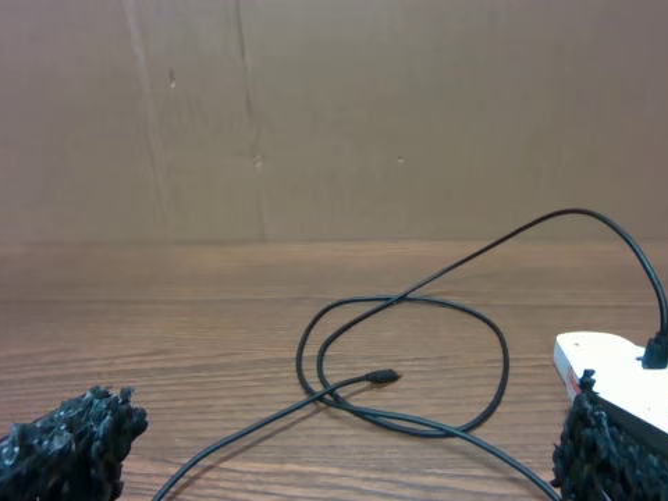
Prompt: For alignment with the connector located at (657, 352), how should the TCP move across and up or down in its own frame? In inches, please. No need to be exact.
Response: 8 inches right, 4 inches down

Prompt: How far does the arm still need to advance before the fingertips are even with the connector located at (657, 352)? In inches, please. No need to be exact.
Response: 6 inches

